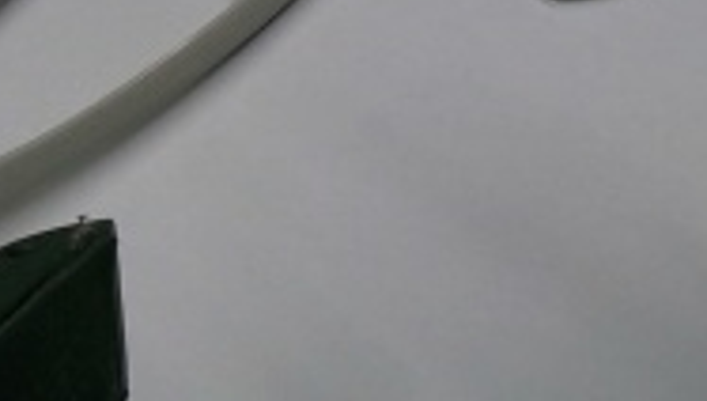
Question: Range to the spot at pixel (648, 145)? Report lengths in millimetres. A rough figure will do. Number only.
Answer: 188

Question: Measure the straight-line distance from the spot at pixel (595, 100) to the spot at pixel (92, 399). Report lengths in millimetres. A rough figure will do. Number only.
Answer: 152

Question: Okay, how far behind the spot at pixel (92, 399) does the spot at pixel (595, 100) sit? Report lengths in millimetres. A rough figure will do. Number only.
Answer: 118

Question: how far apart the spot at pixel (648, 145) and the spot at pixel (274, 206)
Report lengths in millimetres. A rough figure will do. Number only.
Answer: 89

